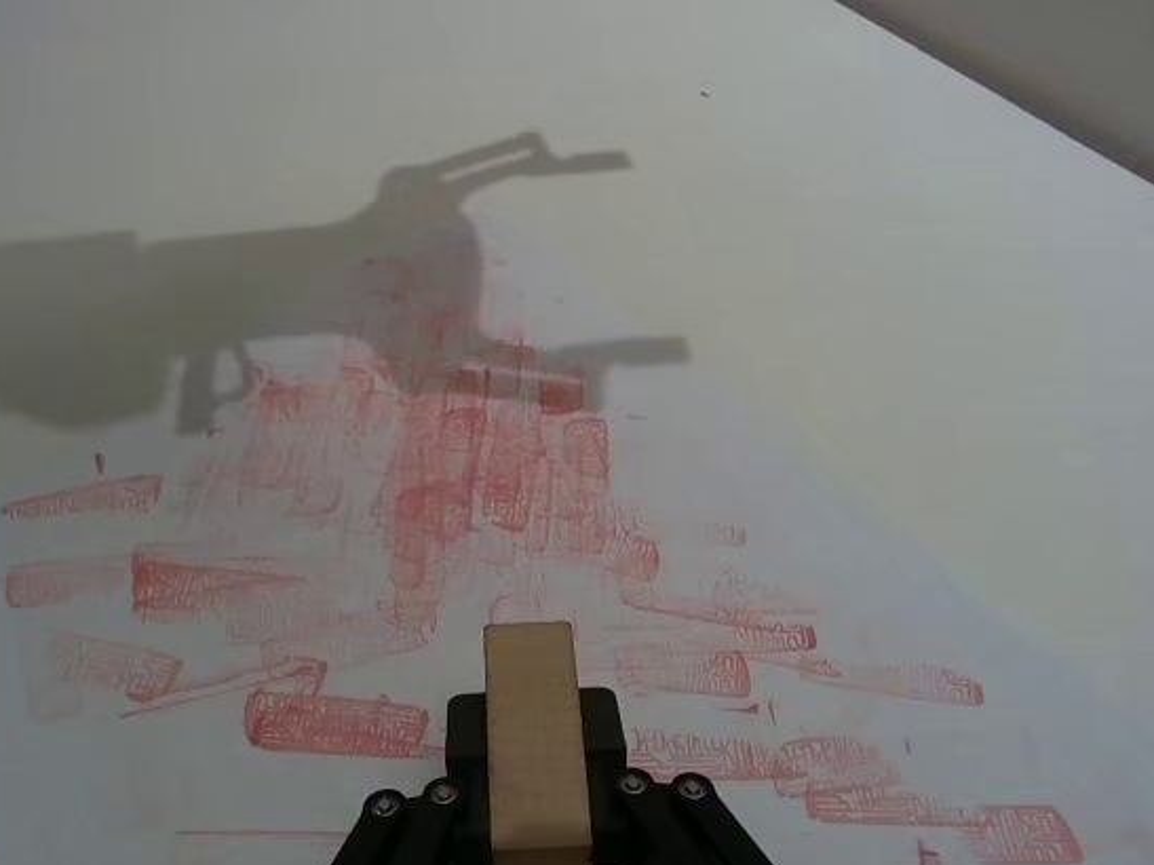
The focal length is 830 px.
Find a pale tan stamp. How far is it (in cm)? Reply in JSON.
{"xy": [530, 701], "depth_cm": 15.2}
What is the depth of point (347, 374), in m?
0.249
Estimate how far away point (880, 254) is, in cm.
25.2
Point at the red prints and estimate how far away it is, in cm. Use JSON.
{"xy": [342, 724], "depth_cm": 18.6}
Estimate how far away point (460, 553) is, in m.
0.211
